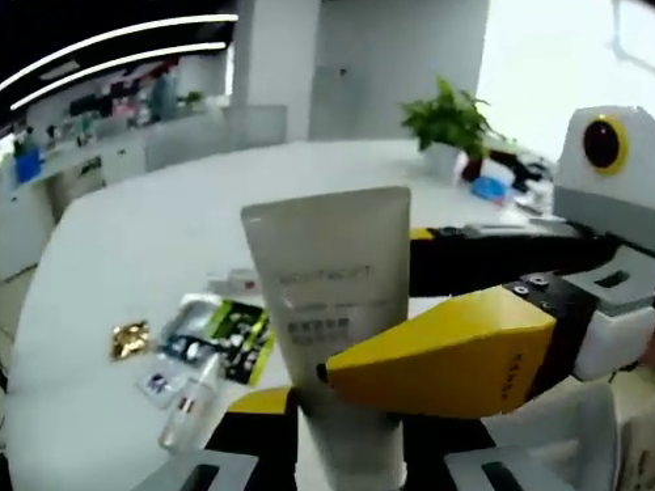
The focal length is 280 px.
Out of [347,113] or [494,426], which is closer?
[494,426]

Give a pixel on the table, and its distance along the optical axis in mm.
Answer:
(115, 274), 403 mm

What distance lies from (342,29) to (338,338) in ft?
11.638

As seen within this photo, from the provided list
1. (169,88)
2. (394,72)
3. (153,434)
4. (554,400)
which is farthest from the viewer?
(169,88)

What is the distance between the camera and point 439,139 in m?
0.848

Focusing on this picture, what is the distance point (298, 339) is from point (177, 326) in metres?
0.310

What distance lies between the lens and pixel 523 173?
98.7 centimetres

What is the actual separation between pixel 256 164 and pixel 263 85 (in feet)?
6.219

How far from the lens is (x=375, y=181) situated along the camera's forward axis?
829mm

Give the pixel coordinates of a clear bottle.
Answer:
(191, 402)

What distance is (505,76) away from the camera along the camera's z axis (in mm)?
1581

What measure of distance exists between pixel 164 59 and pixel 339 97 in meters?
3.707

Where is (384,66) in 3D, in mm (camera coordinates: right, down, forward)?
(554, -1854, 2381)

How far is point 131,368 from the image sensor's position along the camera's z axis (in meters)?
0.258

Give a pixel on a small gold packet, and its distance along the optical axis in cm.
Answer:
(132,335), 30.0 cm

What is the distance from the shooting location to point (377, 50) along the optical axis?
92.50 inches

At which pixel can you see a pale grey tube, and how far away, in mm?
[333,327], 87 mm

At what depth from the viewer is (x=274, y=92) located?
2.413 meters

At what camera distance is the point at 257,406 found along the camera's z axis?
0.272 feet

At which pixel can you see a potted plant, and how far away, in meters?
[451, 123], 0.807 meters

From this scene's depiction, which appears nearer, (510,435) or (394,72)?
(510,435)

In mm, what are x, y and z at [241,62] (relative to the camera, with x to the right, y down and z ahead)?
(-853, -1816, 2210)
